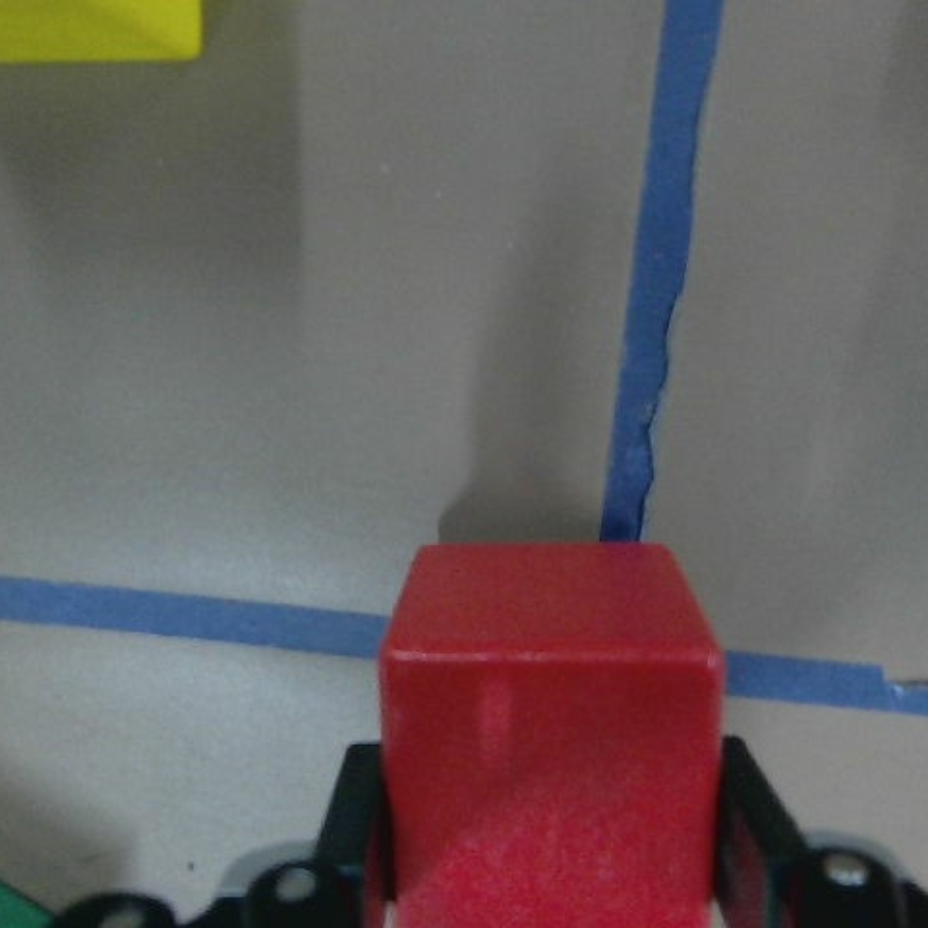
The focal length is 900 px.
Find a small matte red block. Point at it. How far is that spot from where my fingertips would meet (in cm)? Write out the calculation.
Where the fingertips would meet: pixel (541, 787), depth ≈ 16.0 cm
Small matte red block: pixel (555, 671), depth ≈ 13.0 cm
Forward = object depth − fingertip depth = 13.0 − 16.0 = -3.0 cm
Right of the fingertips ≈ 0.0 cm
Down from the fingertips ≈ -2.8 cm
Total distance = √(forward² + right² + down²) = √((-3.0)² + 0.0² + (-2.8)²) = 4.1 cm
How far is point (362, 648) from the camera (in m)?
0.189
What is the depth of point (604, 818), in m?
0.133
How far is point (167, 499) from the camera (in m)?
0.185
